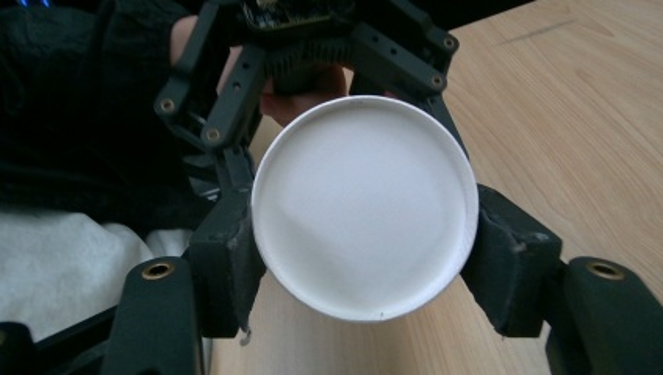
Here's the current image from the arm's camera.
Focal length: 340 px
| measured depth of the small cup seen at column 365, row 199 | 8.5 centimeters |
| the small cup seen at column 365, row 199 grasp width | 5.5 centimeters |
